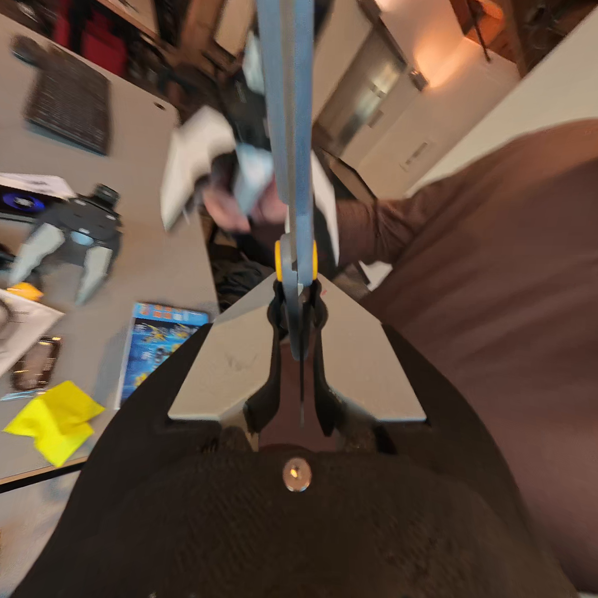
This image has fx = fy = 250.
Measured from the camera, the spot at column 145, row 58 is 2.818 m away.
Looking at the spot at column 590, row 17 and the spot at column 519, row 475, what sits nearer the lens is the spot at column 519, row 475.
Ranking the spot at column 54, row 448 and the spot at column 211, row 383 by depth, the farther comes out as the spot at column 54, row 448.
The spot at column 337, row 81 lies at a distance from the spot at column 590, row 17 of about 3.920 m.
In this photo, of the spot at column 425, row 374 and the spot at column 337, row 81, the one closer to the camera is the spot at column 425, row 374.
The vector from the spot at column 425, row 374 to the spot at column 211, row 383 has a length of 0.063 m.
